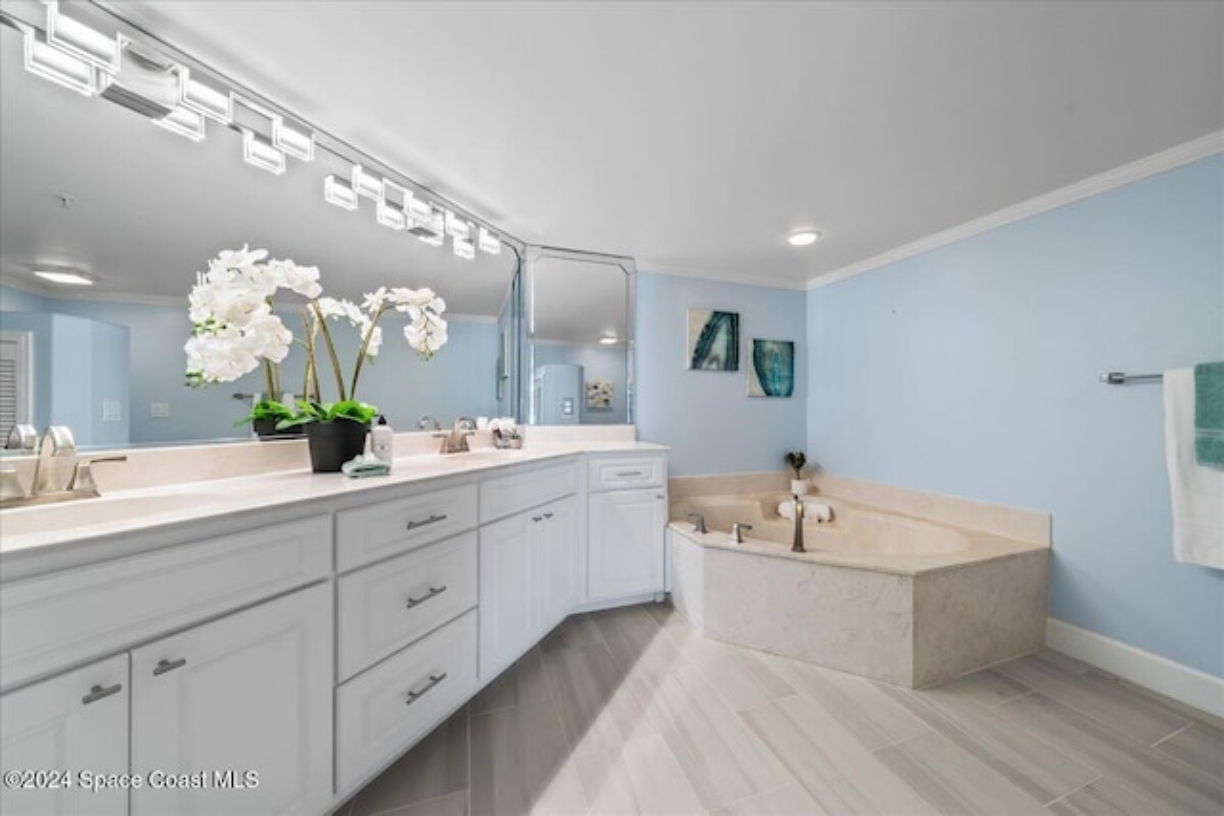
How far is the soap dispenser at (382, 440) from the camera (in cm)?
155.9
